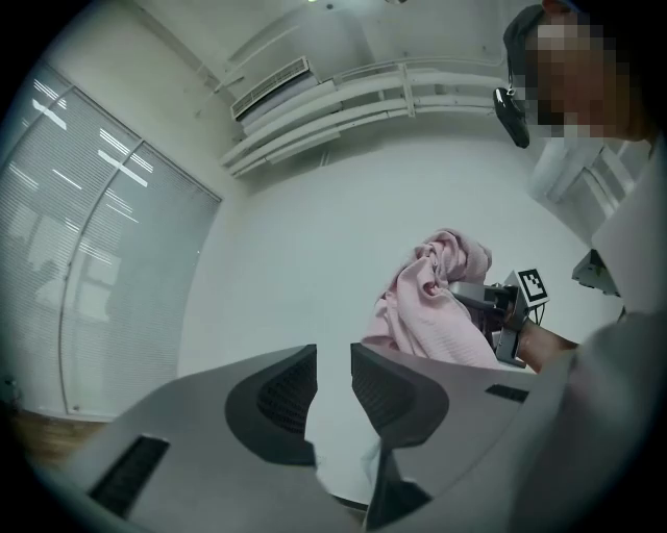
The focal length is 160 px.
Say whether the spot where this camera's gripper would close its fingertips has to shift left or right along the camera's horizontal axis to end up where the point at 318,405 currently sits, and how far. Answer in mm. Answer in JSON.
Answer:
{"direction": "left", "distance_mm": 81}

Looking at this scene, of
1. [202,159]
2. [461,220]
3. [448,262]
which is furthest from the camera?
[202,159]

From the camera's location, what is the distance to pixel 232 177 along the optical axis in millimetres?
1557

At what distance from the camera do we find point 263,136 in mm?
1147

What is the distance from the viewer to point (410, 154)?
39.73 inches

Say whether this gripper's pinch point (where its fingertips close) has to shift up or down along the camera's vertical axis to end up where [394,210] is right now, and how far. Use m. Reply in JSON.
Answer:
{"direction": "up", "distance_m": 0.403}

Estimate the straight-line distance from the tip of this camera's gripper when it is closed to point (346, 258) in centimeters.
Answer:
81.2

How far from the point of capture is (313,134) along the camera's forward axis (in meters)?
1.140

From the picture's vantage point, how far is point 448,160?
0.854 meters

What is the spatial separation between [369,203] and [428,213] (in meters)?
0.382

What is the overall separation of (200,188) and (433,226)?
203.3 centimetres

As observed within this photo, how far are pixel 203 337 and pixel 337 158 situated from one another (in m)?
2.109

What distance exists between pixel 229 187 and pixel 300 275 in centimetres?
150.2

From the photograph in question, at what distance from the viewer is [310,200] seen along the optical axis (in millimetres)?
1245

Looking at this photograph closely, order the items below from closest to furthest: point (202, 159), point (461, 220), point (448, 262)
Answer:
1. point (448, 262)
2. point (461, 220)
3. point (202, 159)

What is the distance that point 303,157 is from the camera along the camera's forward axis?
160.6cm

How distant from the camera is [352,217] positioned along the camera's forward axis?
3.289ft

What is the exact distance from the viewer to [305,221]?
116.4cm

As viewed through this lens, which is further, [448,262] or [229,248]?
[229,248]

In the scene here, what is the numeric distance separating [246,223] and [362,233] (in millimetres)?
1301

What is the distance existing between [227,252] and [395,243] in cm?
161.4

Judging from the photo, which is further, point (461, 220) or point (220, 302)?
point (220, 302)

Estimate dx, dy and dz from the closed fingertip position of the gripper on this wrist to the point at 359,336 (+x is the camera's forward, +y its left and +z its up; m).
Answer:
(0.621, -0.123, -0.289)

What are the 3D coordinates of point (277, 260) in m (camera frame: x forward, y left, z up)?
(1.134, 0.408, 0.050)

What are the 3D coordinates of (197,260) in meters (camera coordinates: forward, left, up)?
(1.232, 1.291, 0.065)

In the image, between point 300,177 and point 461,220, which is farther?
point 300,177

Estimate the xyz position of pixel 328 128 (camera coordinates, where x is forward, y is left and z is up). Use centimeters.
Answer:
(107.9, 3.1, 118.8)
